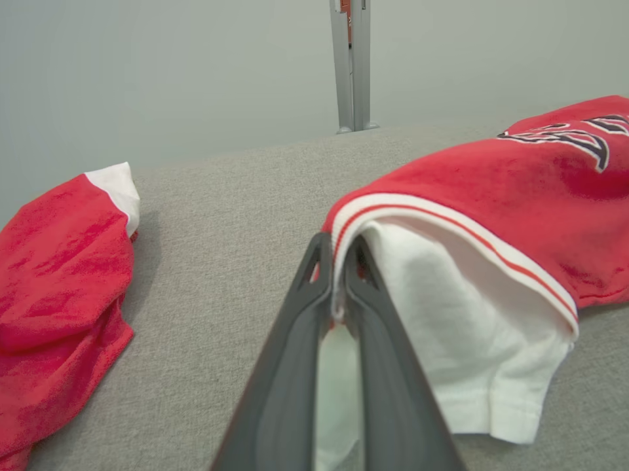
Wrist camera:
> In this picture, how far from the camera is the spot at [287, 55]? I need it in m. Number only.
0.601
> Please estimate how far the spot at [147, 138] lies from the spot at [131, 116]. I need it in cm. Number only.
5.0
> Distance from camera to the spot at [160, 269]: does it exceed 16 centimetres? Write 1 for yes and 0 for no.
1
